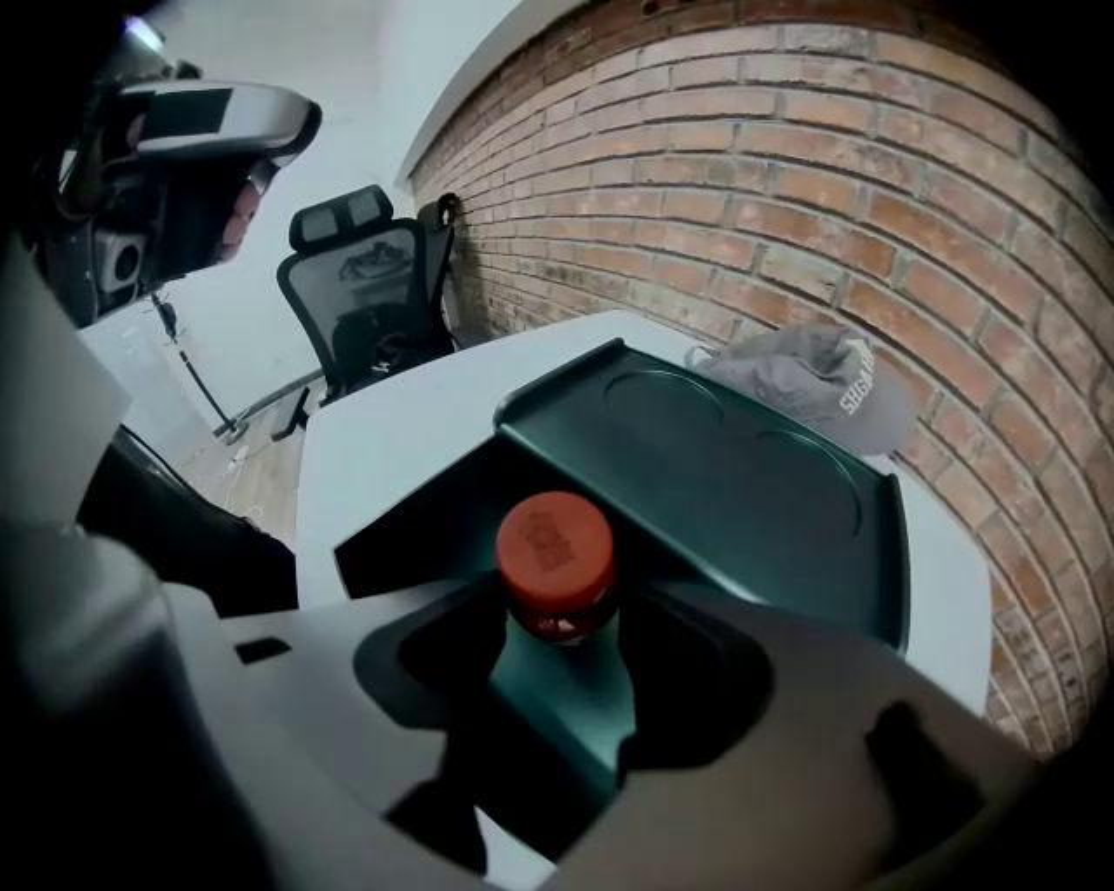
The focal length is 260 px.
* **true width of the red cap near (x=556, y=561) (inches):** 1.5
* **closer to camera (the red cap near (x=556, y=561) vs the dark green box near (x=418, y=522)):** red cap
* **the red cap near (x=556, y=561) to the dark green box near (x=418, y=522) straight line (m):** 0.108
